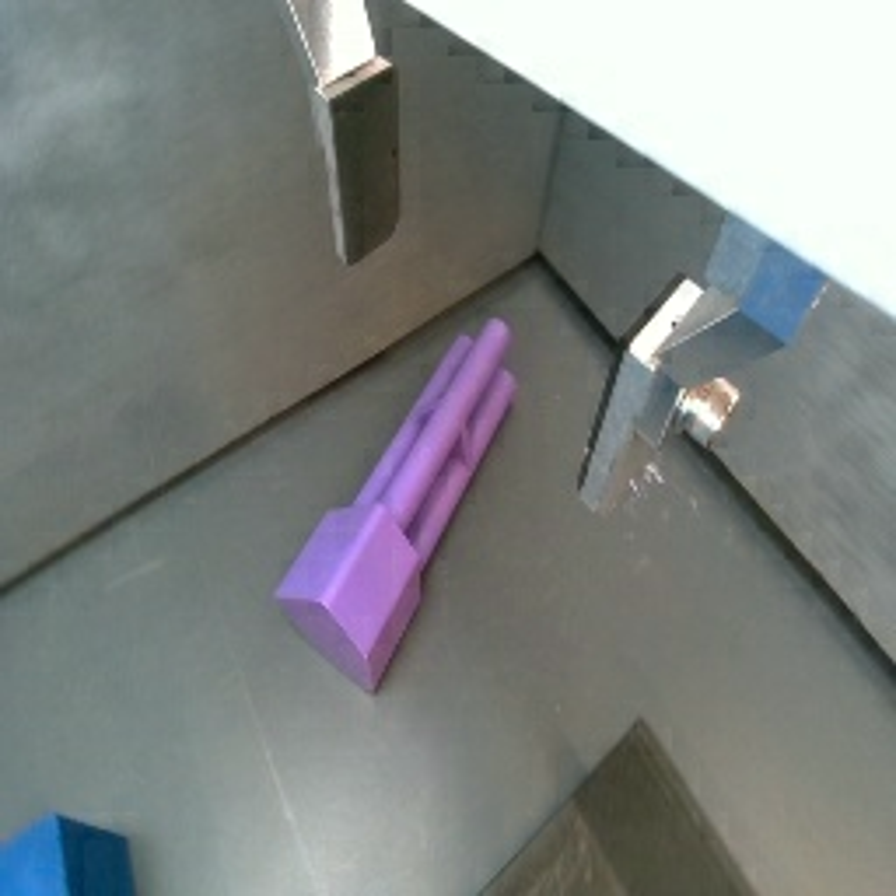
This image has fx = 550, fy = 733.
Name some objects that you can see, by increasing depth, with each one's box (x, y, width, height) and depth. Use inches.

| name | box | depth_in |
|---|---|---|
| blue block | [707, 217, 119, 129] | 3.5 |
| purple plastic object | [276, 318, 238, 372] | 8.6 |

